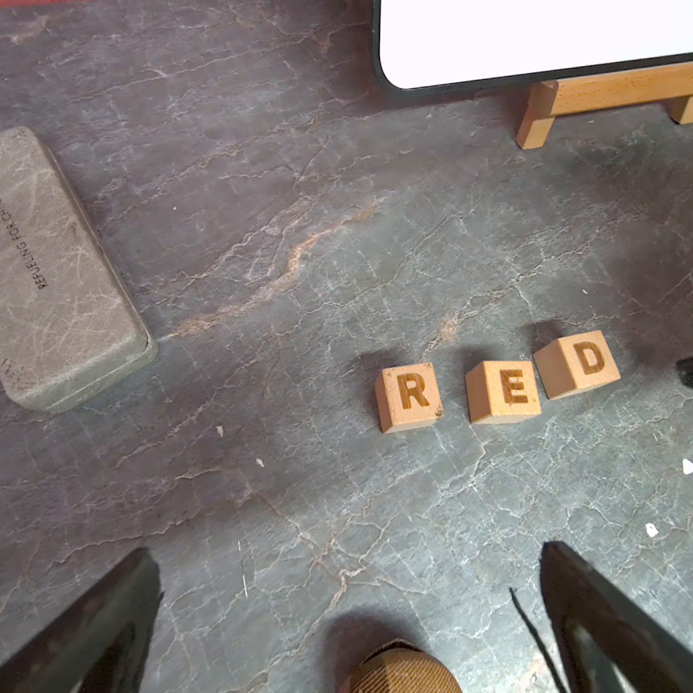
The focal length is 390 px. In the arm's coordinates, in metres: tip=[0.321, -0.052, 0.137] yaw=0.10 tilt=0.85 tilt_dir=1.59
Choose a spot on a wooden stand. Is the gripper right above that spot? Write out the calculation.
Wooden stand: at (682, 82)
Spot straight below the gripper: (329, 534)
Gap right in the picture: about 0.252 m
Gap up in the picture: about 0.281 m
Picture right, in the arm's axes = (cos(yaw), sin(yaw)) = (cos(0.10), sin(0.10)) = (0.995, 0.100)
Picture up, in the arm's axes = (-sin(yaw), cos(yaw)) = (-0.100, 0.995)
Move = gap right * picture right + gap up * picture up = 0.252 * (0.995, 0.100) + 0.281 * (-0.100, 0.995) = (0.223, 0.305) m
New position = tip + move = (0.321, -0.052) + (0.223, 0.305) = (0.544, 0.253) m
Distance to move = sqrt(0.223^2 + 0.305^2) = 0.378 m
Lined up (within 0.02 m)? 0.378 >= 0.02, so no
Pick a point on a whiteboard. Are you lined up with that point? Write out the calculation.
Whiteboard: at (440, 41)
Spot straight below the gripper: (329, 534)
Gap right in the picture: about 0.062 m
Gap up in the picture: about 0.262 m
Picture right, in the arm's axes = (cos(yaw), sin(yaw)) = (cos(0.10), sin(0.10)) = (0.995, 0.100)
Picture up, in the arm's axes = (-sin(yaw), cos(yaw)) = (-0.100, 0.995)
Move = gap right * picture right + gap up * picture up = 0.062 * (0.995, 0.100) + 0.262 * (-0.100, 0.995) = (0.035, 0.267) m
New position = tip + move = (0.321, -0.052) + (0.035, 0.267) = (0.356, 0.215) m
Distance to move = sqrt(0.035^2 + 0.267^2) = 0.269 m
Lined up (within 0.02 m)? 0.269 >= 0.02, so no
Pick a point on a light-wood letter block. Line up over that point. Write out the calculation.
Light-wood letter block: at (409, 400)
Spot straight below the gripper: (329, 534)
Gap right in the picture: about 0.042 m
Gap up in the picture: about 0.063 m
Picture right, in the arm's axes = (cos(yaw), sin(yaw)) = (cos(0.10), sin(0.10)) = (0.995, 0.100)
Picture up, in the arm's axes = (-sin(yaw), cos(yaw)) = (-0.100, 0.995)
Move = gap right * picture right + gap up * picture up = 0.042 * (0.995, 0.100) + 0.063 * (-0.100, 0.995) = (0.035, 0.067) m
New position = tip + move = (0.321, -0.052) + (0.035, 0.067) = (0.356, 0.015) m
Distance to move = sqrt(0.035^2 + 0.067^2) = 0.076 m
Lined up to begin with (within 0.02 m)? 0.076 >= 0.02, so no
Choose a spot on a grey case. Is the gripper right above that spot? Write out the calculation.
Grey case: at (59, 321)
Spot straight below the gripper: (329, 534)
Gap right in the picture: about -0.143 m
Gap up in the picture: about 0.098 m
Picture right, in the arm's axes = (cos(yaw), sin(yaw)) = (cos(0.10), sin(0.10)) = (0.995, 0.100)
Picture up, in the arm's axes = (-sin(yaw), cos(yaw)) = (-0.100, 0.995)
Move = gap right * picture right + gap up * picture up = -0.143 * (0.995, 0.100) + 0.098 * (-0.100, 0.995) = (-0.152, 0.083) m
New position = tip + move = (0.321, -0.052) + (-0.152, 0.083) = (0.169, 0.031) m
Distance to move = sqrt((-0.152)^2 + 0.083^2) = 0.173 m
Lined up (within 0.02 m)? 0.173 >= 0.02, so no
